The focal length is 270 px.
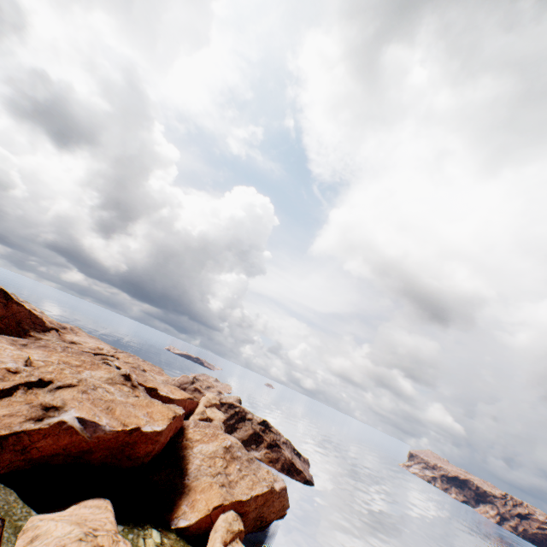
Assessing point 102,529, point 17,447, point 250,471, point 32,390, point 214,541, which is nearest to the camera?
point 102,529

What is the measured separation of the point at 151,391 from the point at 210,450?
23.2 meters

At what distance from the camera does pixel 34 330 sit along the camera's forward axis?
66.9 m

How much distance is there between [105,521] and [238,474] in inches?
1188

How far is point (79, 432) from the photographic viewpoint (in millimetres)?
31562

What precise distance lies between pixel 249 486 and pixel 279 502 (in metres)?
6.55

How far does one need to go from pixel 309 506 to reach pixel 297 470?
13.7 metres

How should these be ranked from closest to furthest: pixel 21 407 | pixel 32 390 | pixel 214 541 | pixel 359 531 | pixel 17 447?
pixel 17 447 → pixel 21 407 → pixel 214 541 → pixel 32 390 → pixel 359 531

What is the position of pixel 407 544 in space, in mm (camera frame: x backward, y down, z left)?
(-68500, 67965, -33501)

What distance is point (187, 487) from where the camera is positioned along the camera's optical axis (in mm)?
43906

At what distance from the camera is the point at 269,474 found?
53.8 meters

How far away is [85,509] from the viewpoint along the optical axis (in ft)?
88.8

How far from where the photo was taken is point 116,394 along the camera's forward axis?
48062mm

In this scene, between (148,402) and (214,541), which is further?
(148,402)

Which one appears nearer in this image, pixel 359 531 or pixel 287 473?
pixel 359 531

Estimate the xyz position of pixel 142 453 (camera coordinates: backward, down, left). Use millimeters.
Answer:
(-41250, 27135, 19787)

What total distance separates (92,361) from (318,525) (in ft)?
199

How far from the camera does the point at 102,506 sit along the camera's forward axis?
28.6 m

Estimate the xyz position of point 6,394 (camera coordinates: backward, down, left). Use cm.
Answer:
(-3375, 1492, 3296)

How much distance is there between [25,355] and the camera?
4512cm

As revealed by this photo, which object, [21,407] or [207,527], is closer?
[21,407]

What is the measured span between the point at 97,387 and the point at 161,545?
80.7 ft

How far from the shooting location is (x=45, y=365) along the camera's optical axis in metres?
42.7
